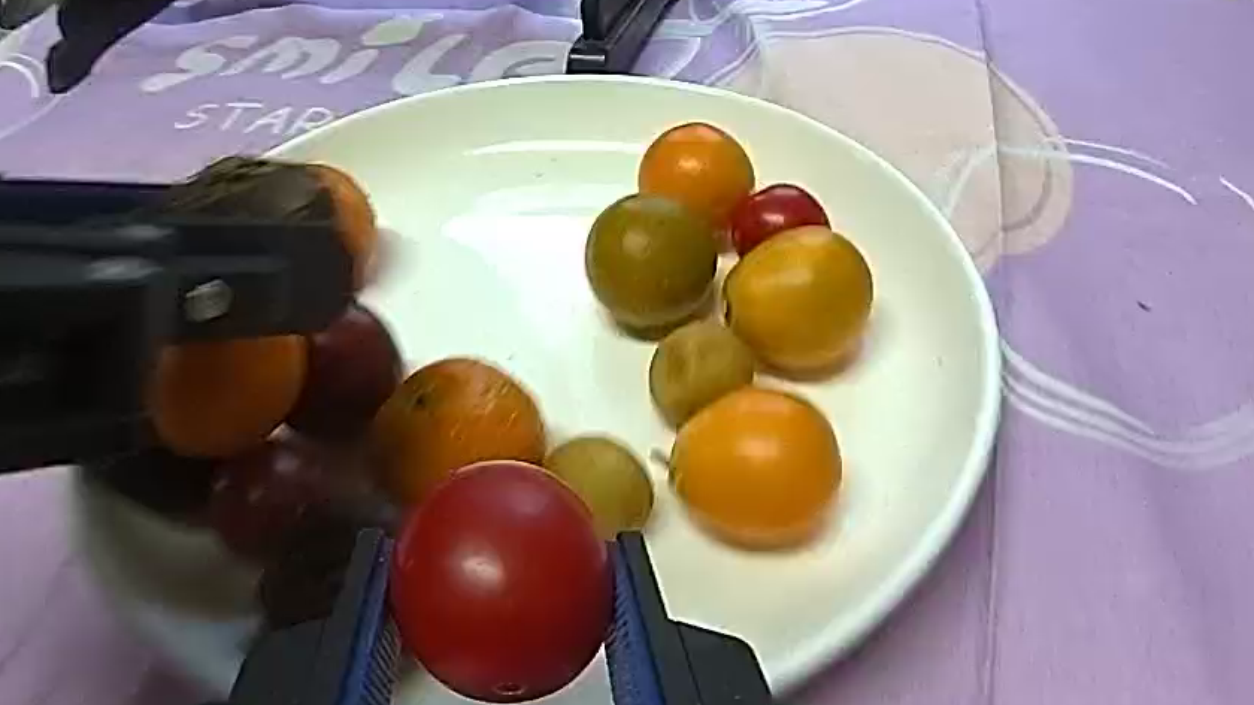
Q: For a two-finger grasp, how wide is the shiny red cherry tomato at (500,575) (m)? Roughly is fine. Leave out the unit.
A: 0.03
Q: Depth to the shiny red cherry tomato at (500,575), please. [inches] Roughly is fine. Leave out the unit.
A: 4
